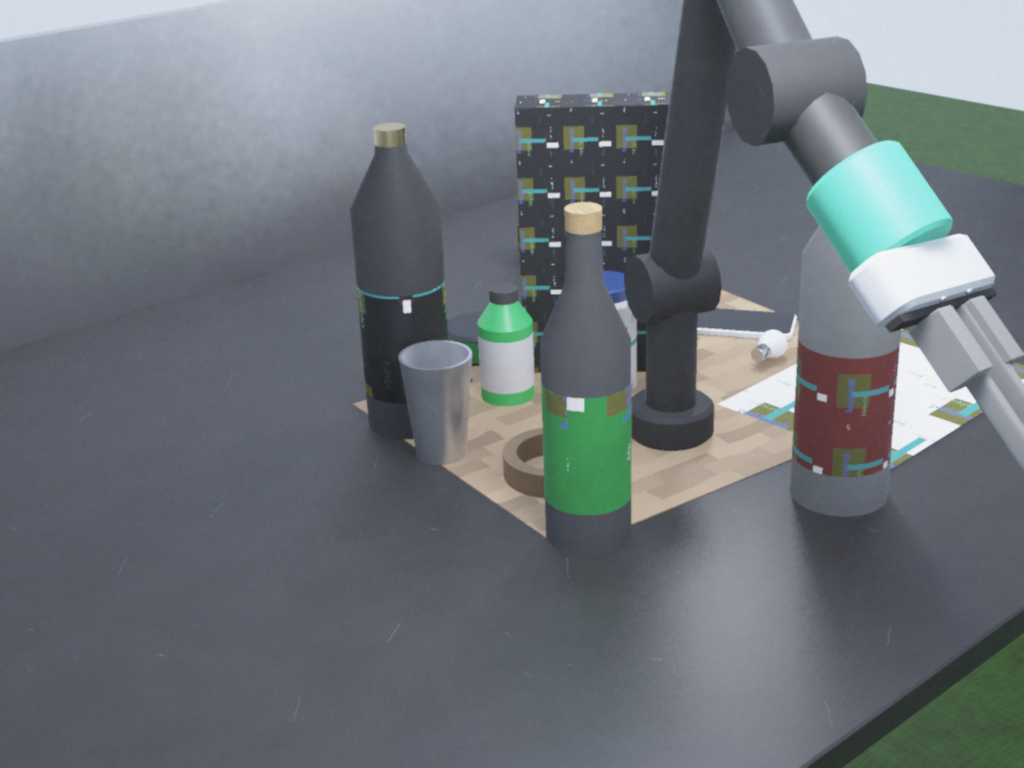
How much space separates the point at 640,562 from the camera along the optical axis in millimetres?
1233

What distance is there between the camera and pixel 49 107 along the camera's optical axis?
1.660 m

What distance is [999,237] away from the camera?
1.942 meters

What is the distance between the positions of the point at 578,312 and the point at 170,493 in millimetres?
463

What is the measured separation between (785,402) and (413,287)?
16.24 inches

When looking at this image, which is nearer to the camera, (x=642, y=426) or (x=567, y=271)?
(x=567, y=271)

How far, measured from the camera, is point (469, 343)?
160.1cm

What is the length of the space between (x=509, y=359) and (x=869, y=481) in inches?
15.85

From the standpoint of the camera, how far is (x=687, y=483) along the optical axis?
4.440 feet

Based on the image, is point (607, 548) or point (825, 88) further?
point (607, 548)

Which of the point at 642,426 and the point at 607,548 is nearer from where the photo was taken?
the point at 607,548

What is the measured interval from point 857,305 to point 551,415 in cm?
27.2

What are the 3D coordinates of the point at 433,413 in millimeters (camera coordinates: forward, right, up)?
(1374, -75, -28)

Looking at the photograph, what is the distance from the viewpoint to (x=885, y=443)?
4.178 ft

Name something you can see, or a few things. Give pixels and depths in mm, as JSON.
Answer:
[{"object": "phone", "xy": [745, 323], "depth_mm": 1679}, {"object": "cup", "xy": [438, 398], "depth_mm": 1366}]

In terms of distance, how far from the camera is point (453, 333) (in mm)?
1614

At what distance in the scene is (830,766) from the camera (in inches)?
39.88

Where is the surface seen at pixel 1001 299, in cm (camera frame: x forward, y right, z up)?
(174.2, 59.2, 10.2)
